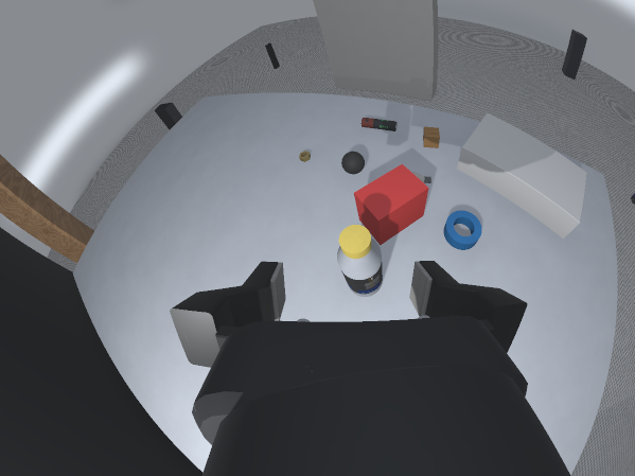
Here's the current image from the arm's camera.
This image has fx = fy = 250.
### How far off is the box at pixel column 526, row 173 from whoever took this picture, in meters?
0.285 m

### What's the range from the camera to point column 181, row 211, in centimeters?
50.5 cm

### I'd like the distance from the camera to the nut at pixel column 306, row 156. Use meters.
0.464 m

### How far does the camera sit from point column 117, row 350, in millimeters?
381 mm

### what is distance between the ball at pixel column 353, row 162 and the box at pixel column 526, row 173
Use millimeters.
285 mm

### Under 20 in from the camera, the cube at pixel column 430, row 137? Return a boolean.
true

